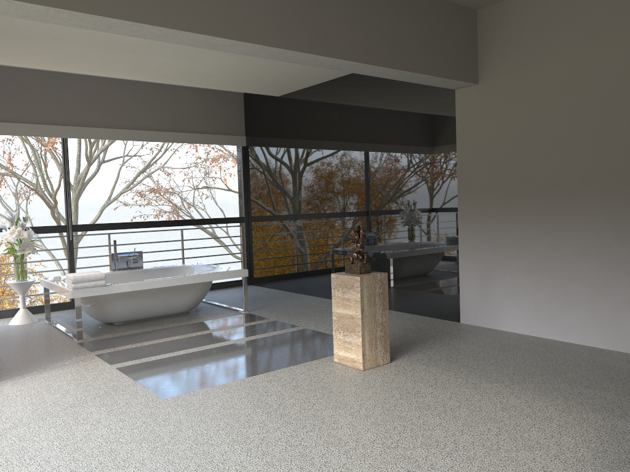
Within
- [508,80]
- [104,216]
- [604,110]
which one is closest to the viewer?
[604,110]

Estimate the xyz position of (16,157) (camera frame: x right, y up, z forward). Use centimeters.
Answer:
(-444, 108, 811)

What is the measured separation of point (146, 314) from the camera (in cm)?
601

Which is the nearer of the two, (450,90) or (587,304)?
(587,304)

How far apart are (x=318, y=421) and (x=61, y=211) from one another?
658 cm

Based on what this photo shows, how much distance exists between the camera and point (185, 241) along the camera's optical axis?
9.63m

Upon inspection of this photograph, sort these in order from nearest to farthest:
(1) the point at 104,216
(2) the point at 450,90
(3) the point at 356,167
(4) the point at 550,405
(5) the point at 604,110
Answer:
(4) the point at 550,405, (5) the point at 604,110, (2) the point at 450,90, (3) the point at 356,167, (1) the point at 104,216

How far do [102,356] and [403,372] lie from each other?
8.42 ft

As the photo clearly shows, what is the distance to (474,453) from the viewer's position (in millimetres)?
2648

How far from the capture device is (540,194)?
4717 millimetres

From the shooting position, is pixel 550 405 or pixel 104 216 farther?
pixel 104 216

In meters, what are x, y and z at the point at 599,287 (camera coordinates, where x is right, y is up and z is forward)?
(2.28, -0.45, 4.37)

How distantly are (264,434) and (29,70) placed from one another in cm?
574

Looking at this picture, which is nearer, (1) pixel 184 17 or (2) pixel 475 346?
(1) pixel 184 17

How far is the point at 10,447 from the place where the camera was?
290cm

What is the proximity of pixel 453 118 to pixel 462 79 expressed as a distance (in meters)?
0.48

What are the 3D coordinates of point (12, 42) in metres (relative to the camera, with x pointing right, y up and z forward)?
(-2.71, 1.69, 4.89)

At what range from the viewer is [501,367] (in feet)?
13.0

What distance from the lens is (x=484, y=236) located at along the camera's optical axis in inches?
204

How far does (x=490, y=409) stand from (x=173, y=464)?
1803 mm

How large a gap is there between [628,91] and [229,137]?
18.3 ft

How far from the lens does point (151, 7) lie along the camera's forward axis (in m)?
3.19

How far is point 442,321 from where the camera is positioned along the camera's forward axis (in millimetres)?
5570
